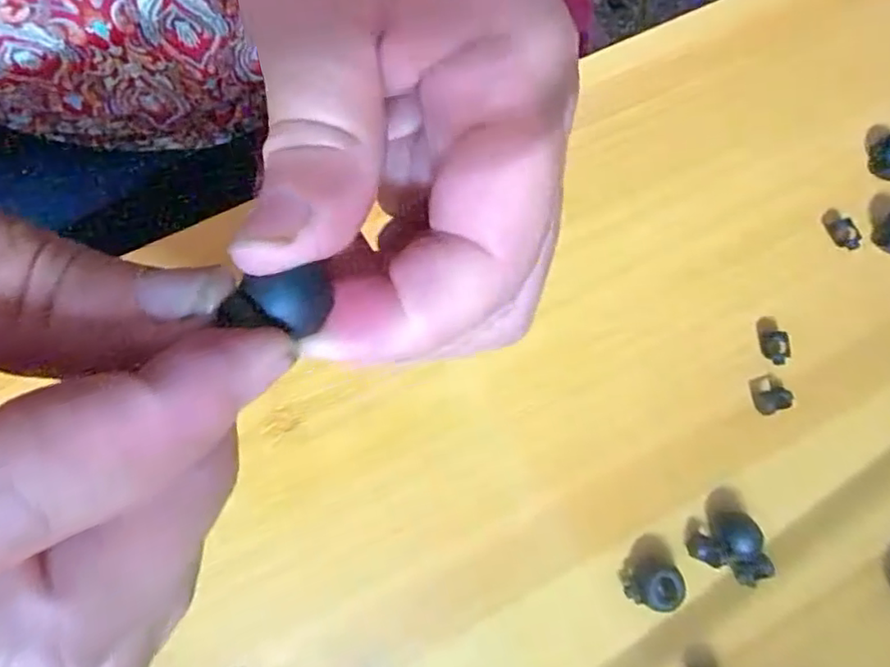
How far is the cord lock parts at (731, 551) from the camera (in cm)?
22.1
